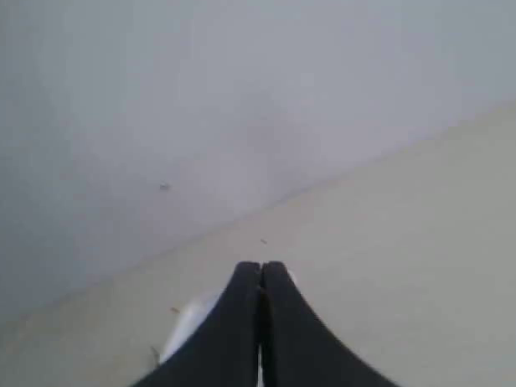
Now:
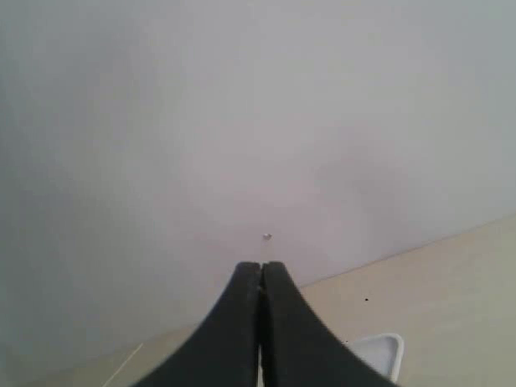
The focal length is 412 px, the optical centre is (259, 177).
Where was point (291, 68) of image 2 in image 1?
[187, 8]
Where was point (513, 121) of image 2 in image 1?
[399, 70]
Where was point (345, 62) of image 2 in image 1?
[243, 5]
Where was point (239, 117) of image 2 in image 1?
[133, 62]
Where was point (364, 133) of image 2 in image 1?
[265, 81]
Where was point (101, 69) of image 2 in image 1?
out of view
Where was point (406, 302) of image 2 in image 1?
[303, 244]
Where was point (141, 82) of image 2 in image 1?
[13, 19]
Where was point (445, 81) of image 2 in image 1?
[339, 29]
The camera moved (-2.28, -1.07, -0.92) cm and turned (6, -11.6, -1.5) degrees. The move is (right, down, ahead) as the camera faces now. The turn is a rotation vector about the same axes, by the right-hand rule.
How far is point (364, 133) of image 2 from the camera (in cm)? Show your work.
Same point in image 1: (265, 81)
Lens distortion: small
Without the rotation = (265, 81) rotated by (-6, 11.6, 1.5) degrees = (351, 125)
Shift in x = 351 - 364 = -13 px
Pixels from centre = 351 - 259 = 92 px
Depth = (focal length * move right - pixels from centre * move ahead) / shift = (412 * (-2.28) - 92 * (-0.92)) / (-13) = (-939.36 - (-84.64)) / (-13) = -854.72 / (-13) = 65.7 cm
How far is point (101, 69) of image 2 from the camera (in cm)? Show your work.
Same point in image 1: out of view, so can't triangulate
Estimated depth ≈ 71.5 cm
